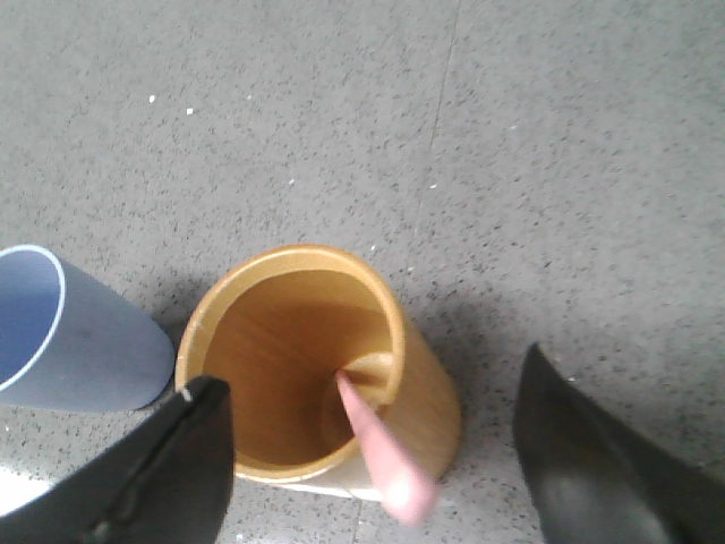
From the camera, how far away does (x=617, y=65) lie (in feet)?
1.14

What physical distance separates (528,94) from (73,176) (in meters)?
0.36

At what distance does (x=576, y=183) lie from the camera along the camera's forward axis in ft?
1.06

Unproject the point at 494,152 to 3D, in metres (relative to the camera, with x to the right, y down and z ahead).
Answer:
(0.085, -0.067, 0.350)

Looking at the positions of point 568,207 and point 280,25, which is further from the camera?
point 280,25

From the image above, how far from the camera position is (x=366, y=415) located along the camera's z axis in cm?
15.7

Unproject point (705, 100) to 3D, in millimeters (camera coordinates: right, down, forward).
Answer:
(197, -90, 321)

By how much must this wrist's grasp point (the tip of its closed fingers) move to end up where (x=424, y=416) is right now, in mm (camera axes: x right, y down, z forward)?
(22, 28, 97)

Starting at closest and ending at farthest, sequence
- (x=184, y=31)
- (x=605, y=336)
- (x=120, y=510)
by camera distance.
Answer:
(x=120, y=510) < (x=605, y=336) < (x=184, y=31)

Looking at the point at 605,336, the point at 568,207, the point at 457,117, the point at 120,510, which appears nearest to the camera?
the point at 120,510

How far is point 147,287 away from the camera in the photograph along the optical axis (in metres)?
0.39

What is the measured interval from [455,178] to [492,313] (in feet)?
0.30

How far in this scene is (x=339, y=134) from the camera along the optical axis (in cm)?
39.5

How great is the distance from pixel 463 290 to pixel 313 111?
0.18 metres

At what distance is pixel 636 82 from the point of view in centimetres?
34.0

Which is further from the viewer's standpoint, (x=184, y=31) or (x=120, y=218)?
(x=184, y=31)

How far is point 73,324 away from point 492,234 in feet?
0.74

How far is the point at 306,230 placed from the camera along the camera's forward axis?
368 millimetres

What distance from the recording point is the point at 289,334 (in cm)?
24.6

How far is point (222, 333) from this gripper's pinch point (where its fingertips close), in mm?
110

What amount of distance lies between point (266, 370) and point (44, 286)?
154 millimetres

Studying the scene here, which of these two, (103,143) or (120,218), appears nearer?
(120,218)

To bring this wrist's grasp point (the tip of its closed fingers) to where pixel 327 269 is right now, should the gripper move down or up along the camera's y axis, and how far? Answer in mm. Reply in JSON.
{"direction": "up", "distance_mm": 28}

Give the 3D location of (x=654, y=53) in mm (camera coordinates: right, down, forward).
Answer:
(180, -125, 344)

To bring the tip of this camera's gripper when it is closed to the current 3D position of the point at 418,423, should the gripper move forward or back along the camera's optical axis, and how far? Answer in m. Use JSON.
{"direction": "forward", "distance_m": 0.091}

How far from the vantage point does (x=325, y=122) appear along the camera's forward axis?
403 mm

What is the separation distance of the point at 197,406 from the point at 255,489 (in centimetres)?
23.4
